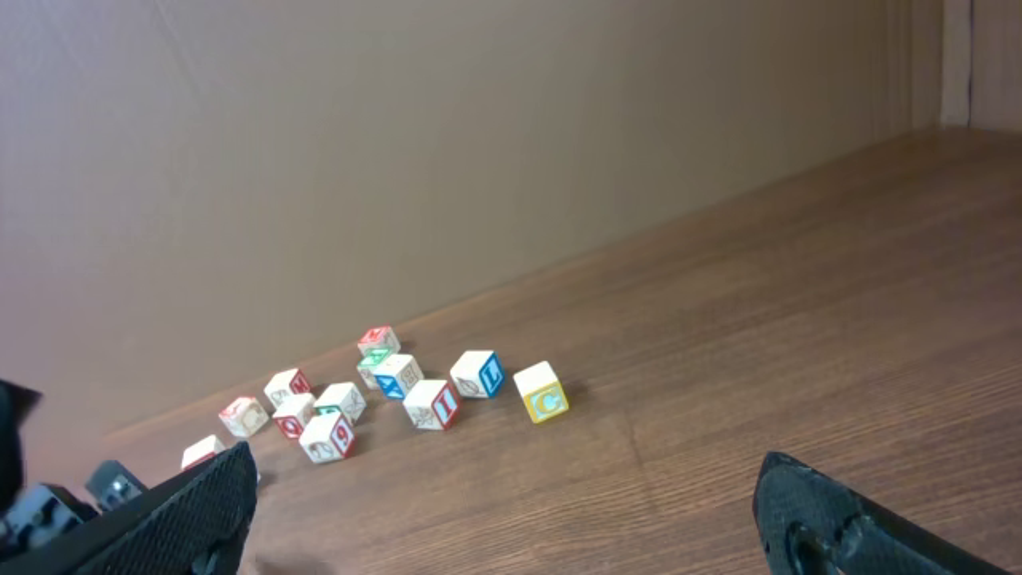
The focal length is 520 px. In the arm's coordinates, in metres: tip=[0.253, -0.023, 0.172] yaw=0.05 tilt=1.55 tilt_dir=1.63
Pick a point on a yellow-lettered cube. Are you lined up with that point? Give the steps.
Yellow-lettered cube: at (537, 392)
Spot straight below the gripper: below the picture
Error right in the picture ≈ -0.035 m
Error up in the picture ≈ 0.240 m
Picture right, in the arm's axes = (cos(yaw), sin(yaw)) = (cos(0.05), sin(0.05)) = (0.999, 0.050)
Picture up, in the arm's axes = (-sin(yaw), cos(yaw)) = (-0.050, 0.999)
Move = error right · picture right + error up · picture up = -0.035 · (0.999, 0.050) + 0.240 · (-0.050, 0.999) = (-0.047, 0.238) m
New position = tip + move = (0.253, -0.023) + (-0.047, 0.238) = (0.206, 0.215) m
Distance to move = √((-0.047)² + 0.238²) = 0.243 m
Lined up (within 0.02 m)? 0.243 ≥ 0.02, so no
